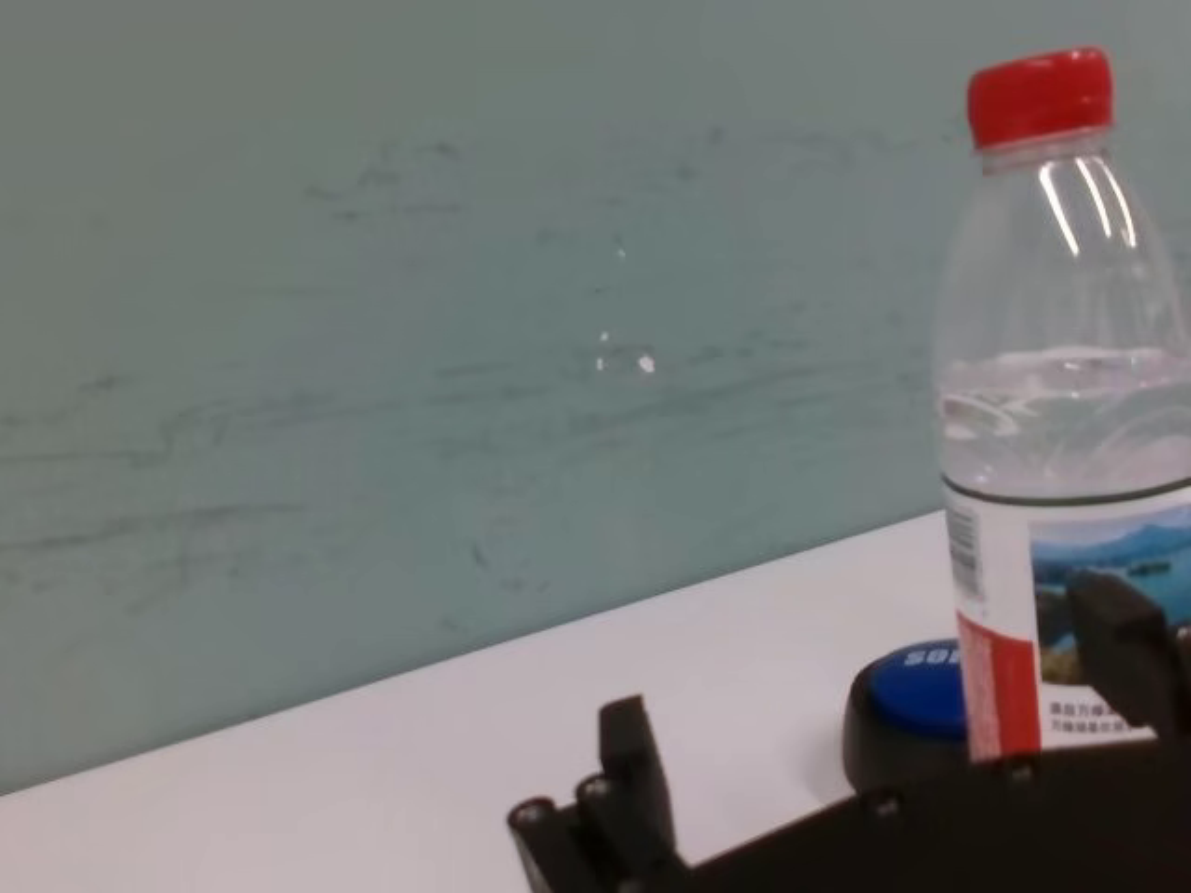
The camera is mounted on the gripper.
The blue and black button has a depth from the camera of 36.1 centimetres.
